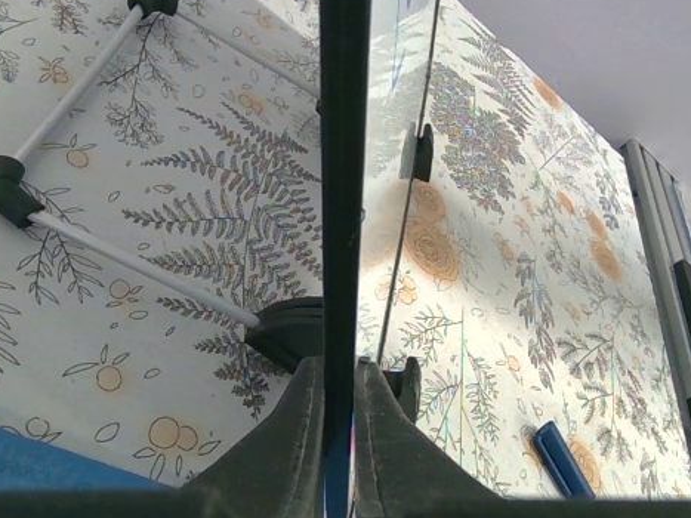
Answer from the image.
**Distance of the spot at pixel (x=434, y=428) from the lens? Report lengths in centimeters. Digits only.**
28.8

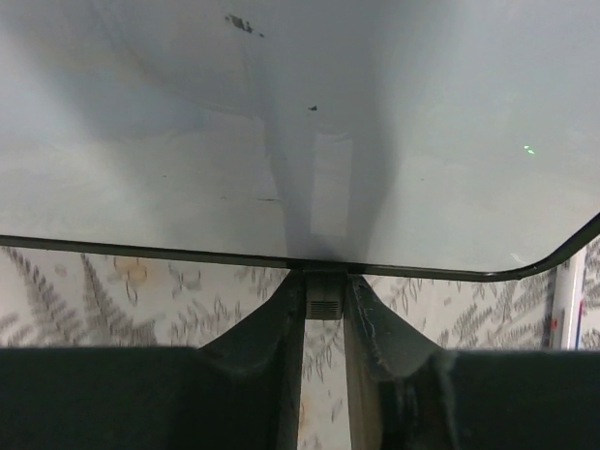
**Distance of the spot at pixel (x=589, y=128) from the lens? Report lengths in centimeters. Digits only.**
8.0

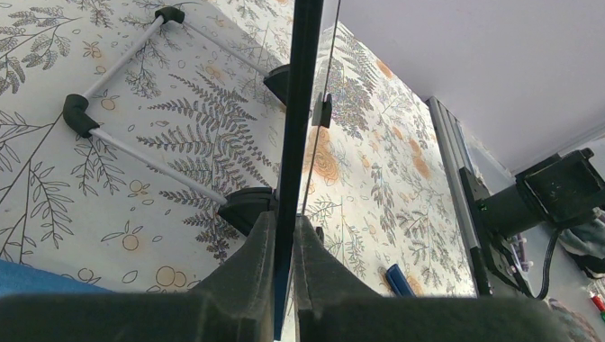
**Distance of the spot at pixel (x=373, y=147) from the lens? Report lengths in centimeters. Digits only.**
47.2

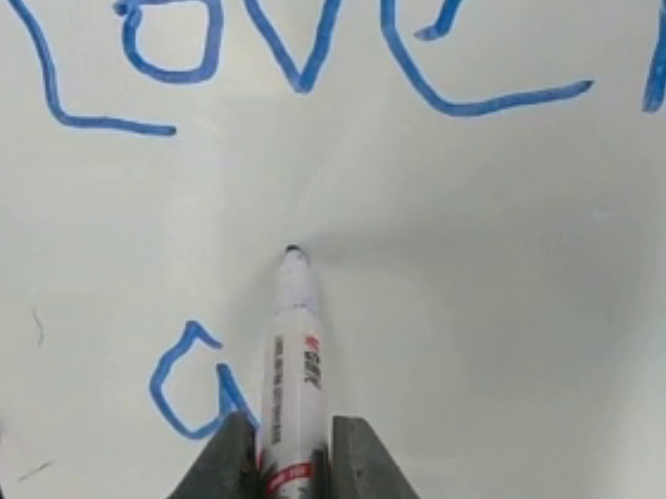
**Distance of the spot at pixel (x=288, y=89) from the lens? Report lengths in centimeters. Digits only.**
19.0

